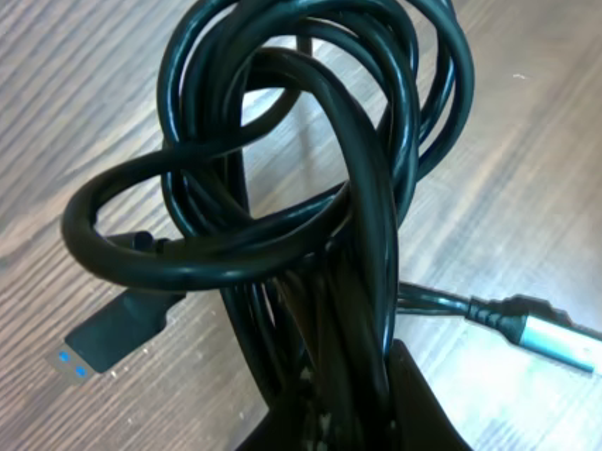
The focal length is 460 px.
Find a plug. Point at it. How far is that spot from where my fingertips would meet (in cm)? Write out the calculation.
Where the fingertips would meet: at (363, 359), depth ≈ 9.5 cm
Plug: at (533, 324), depth ≈ 28.6 cm
Ahead = object depth - fingertip depth = 28.6 - 9.5 = 19.1 cm
Right of the fingertips ≈ 10.5 cm
Down from the fingertips ≈ 4.6 cm
Straight-line distance = sqrt(ahead^2 + right^2 + down^2) = sqrt(19.1^2 + 10.5^2 + 4.6^2) = 22.3 cm
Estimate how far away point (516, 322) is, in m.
0.284
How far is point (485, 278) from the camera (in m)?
0.282
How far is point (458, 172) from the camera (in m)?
0.279
